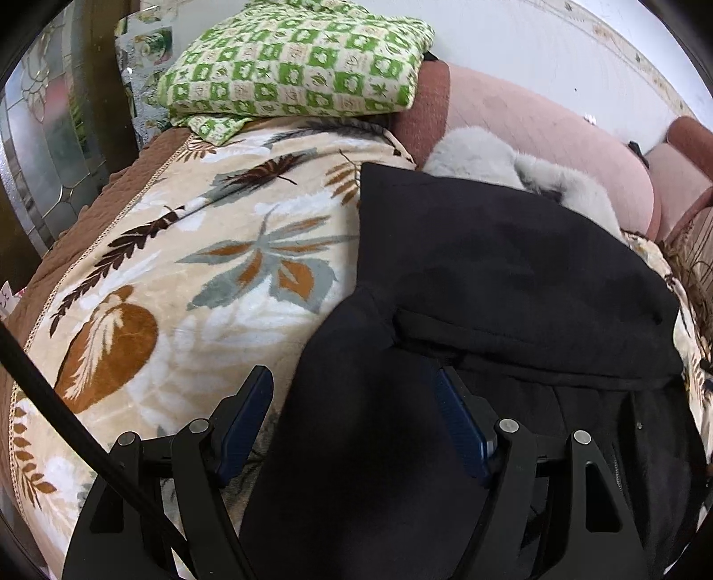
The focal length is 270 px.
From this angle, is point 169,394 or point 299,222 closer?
point 169,394

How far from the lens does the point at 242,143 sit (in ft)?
1.264

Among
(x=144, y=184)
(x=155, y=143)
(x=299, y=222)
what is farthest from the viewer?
(x=155, y=143)

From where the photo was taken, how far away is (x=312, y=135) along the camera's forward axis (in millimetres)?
403

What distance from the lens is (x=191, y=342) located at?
0.175 m

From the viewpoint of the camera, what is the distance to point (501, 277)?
0.507 ft

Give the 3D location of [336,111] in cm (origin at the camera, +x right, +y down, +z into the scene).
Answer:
(-3.0, -30.5, 37.0)

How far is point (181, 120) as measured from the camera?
1.273 feet

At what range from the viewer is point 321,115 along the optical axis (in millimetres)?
389

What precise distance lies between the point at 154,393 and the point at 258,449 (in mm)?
85

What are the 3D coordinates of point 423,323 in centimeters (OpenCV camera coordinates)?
(3.9, 1.4, 15.3)

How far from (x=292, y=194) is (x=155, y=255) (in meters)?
0.177

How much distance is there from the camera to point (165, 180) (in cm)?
33.2

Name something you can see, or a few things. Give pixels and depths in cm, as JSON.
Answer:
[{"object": "large black garment", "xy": [513, 277], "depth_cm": 15.5}, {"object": "sofa", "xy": [535, 116], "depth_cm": 35.6}, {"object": "plush blanket", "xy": [201, 268], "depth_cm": 21.6}, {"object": "folded green-and-cream checked cloth", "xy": [294, 67], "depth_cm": 29.6}]

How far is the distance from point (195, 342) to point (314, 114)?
406 mm

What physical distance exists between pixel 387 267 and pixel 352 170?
24.2 centimetres

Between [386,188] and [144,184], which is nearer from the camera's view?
[386,188]

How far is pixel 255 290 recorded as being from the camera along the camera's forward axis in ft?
0.705
